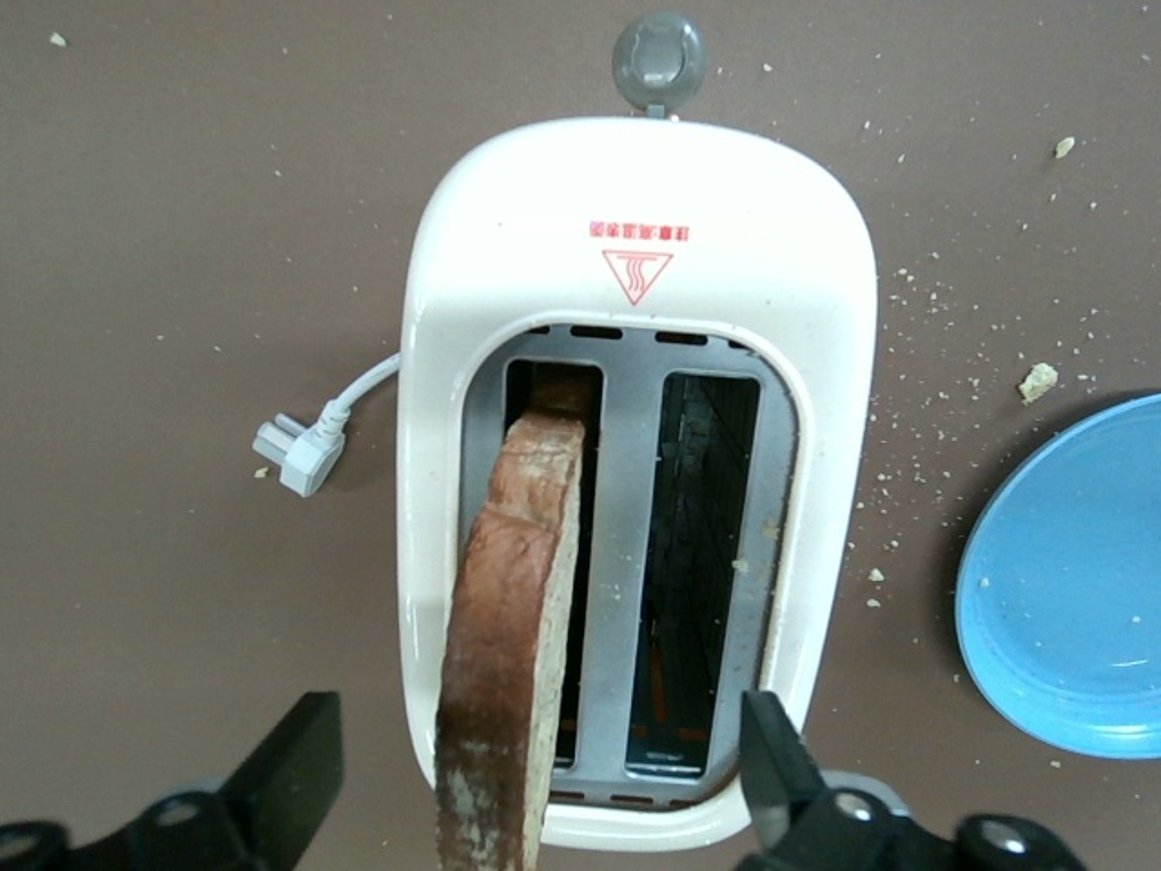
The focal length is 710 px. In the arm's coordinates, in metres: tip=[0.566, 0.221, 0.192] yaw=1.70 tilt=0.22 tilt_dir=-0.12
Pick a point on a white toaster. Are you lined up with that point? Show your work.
White toaster: pixel (635, 202)
Going straight down, the gripper lands at: (542, 709)
Gap right in the picture ≈ 0.022 m
Gap up in the picture ≈ 0.112 m
Picture right, in the arm's axes = (cos(yaw), sin(yaw)) = (cos(1.70), sin(1.70)) = (-0.129, 0.992)
Picture up, in the arm's axes = (-sin(yaw), cos(yaw)) = (-0.992, -0.129)
Move = gap right × picture right + gap up × picture up = 0.022 × (-0.129, 0.992) + 0.112 × (-0.992, -0.129) = (-0.114, 0.007) m
New position = tip + move = (0.566, 0.221) + (-0.114, 0.007) = (0.452, 0.228) m
Distance to move = √((-0.114)² + 0.007²) = 0.114 m
Lined up (within 0.02 m)? 0.114 ≥ 0.02, so no
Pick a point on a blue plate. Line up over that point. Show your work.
Blue plate: pixel (1071, 601)
Going straight down, the gripper lands at: (542, 709)
Gap right in the picture ≈ 0.253 m
Gap up in the picture ≈ -0.085 m, ignoring height (the point only appears above the landing spot because of the viewpoint)
Picture right, in the arm's axes = (cos(yaw), sin(yaw)) = (cos(1.70), sin(1.70)) = (-0.129, 0.992)
Picture up, in the arm's axes = (-sin(yaw), cos(yaw)) = (-0.992, -0.129)
Move = gap right × picture right + gap up × picture up = 0.253 × (-0.129, 0.992) + (-0.085) × (-0.992, -0.129) = (0.052, 0.262) m
New position = tip + move = (0.566, 0.221) + (0.052, 0.262) = (0.618, 0.483) m
Distance to move = √(0.052² + 0.262²) = 0.267 m
Lined up before the move (within 0.02 m)? 0.267 ≥ 0.02, so no
